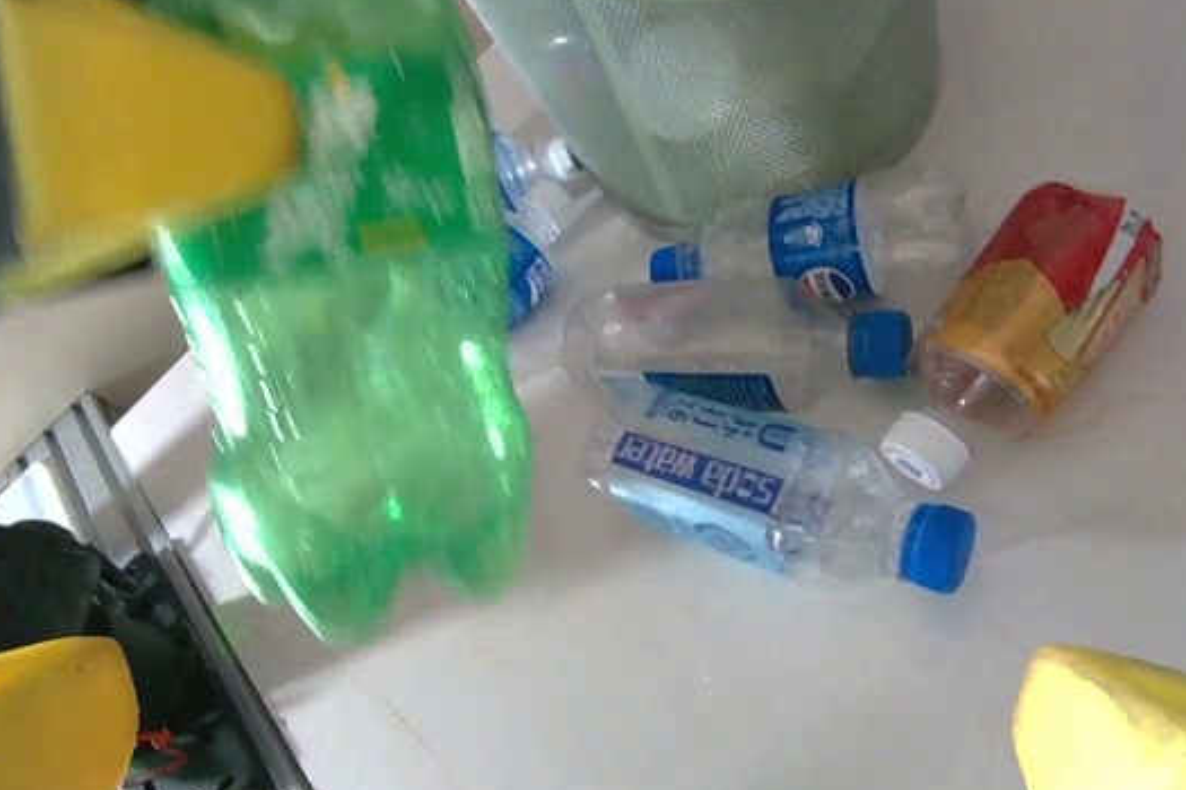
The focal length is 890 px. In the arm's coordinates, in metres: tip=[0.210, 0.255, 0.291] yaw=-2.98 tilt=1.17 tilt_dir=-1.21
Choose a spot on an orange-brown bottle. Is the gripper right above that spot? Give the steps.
Orange-brown bottle: at (1042, 303)
Where the gripper would land: below the image
Gap right in the image ≈ 0.098 m
Gap up in the image ≈ 0.197 m
Image right, in the arm's axes = (cos(yaw), sin(yaw)) = (cos(-2.98), sin(-2.98)) = (-0.987, -0.161)
Image up, in the arm's axes = (-sin(yaw), cos(yaw)) = (0.161, -0.987)
Move = gap right * image right + gap up * image up = 0.098 * (-0.987, -0.161) + 0.197 * (0.161, -0.987) = (-0.065, -0.210) m
Target = tip + move = (0.210, 0.255) + (-0.065, -0.210) = (0.145, 0.045) m
Length of the move = sqrt((-0.065)^2 + (-0.210)^2) = 0.220 m
Lined up (within 0.02 m)? 0.220 >= 0.02, so no
